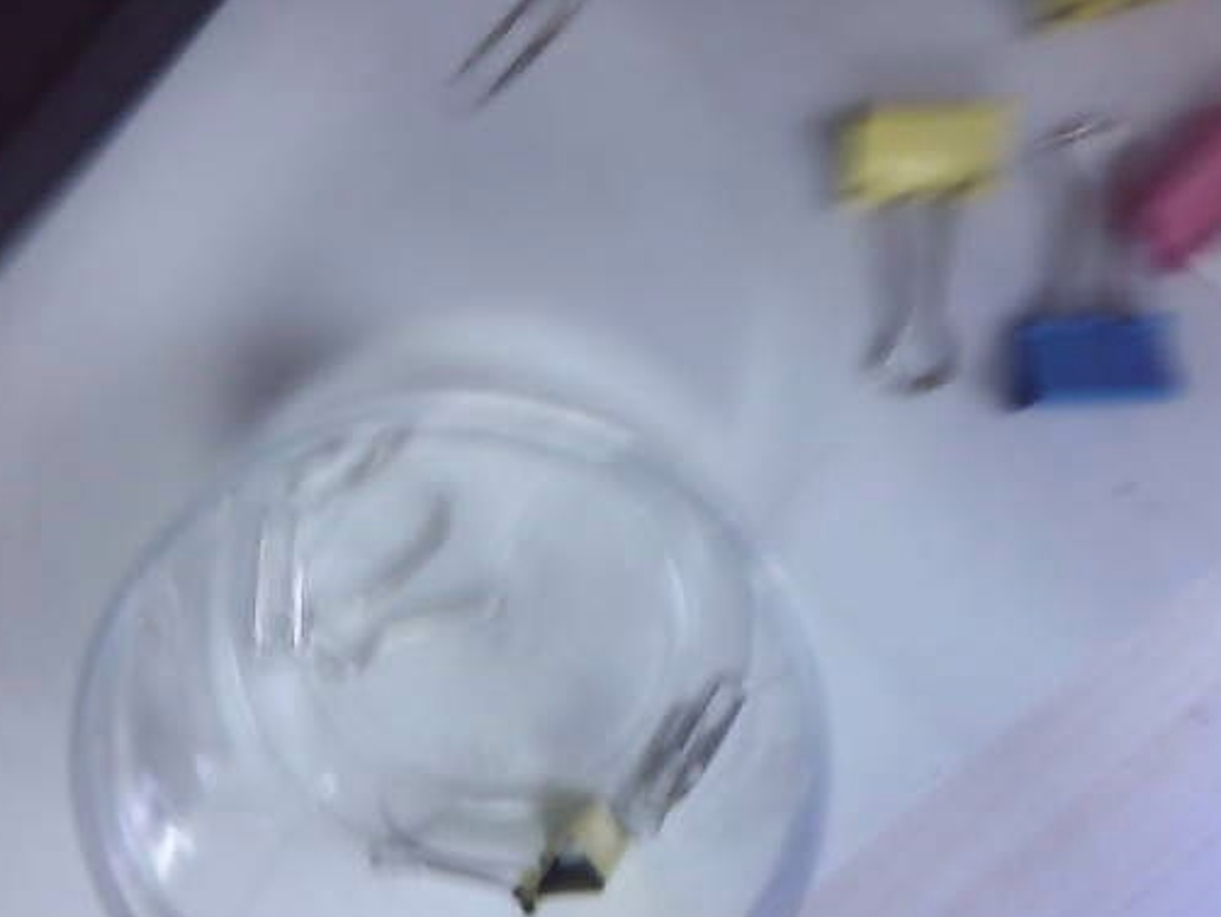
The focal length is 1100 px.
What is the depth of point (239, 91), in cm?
18.7
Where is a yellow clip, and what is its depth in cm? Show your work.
Position in the image: (908, 152)
Endpoints: (841, 158), (1006, 150)
Span in the image = sqrt((1006 - 841)^2 + (158 - 150)^2) = 165 px
True span: about 2.9 cm
Distance = focal length * true span / span in the image = 1100 * 2.9 / 165 = 19.3 cm
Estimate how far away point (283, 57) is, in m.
0.186
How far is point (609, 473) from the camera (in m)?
0.201
